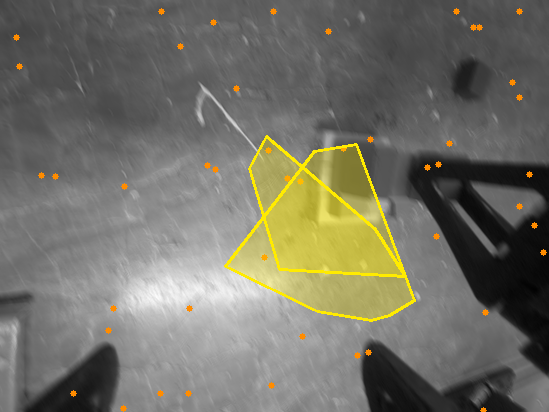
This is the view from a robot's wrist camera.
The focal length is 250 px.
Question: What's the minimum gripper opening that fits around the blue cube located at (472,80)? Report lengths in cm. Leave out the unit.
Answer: 3.5

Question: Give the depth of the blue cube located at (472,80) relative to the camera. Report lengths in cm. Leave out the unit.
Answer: 26.3

